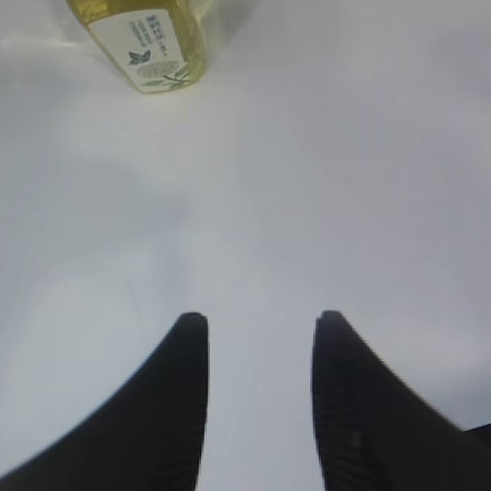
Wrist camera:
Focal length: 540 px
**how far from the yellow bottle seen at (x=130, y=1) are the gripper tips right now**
22.3 centimetres.

